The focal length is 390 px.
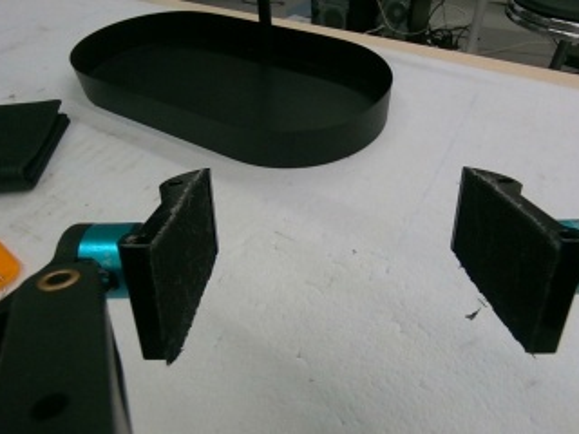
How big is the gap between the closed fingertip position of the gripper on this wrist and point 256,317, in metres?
0.093

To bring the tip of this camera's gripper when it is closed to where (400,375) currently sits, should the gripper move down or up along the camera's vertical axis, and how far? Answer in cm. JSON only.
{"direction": "down", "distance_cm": 6.1}

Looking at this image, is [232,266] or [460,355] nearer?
[460,355]

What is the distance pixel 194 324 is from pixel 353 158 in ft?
0.508

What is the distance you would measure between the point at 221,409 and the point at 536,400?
12.8 cm

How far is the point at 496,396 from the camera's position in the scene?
0.157 metres

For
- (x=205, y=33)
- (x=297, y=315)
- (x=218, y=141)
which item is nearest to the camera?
(x=297, y=315)

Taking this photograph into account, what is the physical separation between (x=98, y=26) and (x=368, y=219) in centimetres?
44.8

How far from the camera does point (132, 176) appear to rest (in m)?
0.272

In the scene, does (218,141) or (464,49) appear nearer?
(218,141)

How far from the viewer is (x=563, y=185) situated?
0.798 feet

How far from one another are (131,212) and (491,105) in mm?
285

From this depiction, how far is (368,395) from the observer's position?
0.527ft

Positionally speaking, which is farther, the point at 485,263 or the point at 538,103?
the point at 538,103

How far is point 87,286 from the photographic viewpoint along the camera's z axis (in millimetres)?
69

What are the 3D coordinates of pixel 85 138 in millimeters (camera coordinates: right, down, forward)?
(-157, -61, 308)

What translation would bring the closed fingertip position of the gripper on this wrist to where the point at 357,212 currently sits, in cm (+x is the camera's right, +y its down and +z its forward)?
(2.8, -0.9, 12.4)

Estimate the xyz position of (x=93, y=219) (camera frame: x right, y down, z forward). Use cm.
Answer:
(-12.0, 0.2, 24.4)

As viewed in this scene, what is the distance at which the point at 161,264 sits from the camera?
0.077 meters

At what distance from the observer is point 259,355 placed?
176 mm

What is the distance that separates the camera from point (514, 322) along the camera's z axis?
0.281ft

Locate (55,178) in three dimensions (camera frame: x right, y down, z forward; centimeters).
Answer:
(-16.1, -2.7, 27.5)

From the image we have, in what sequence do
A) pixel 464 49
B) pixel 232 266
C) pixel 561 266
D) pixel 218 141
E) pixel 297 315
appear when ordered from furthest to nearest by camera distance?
pixel 464 49, pixel 218 141, pixel 232 266, pixel 297 315, pixel 561 266

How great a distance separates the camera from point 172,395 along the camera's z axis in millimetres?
166

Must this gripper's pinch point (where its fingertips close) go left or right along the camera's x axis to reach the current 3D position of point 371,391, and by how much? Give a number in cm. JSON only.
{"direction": "right", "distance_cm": 2.1}

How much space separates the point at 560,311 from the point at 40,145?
30.9 cm

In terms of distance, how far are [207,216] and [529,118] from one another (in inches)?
11.59
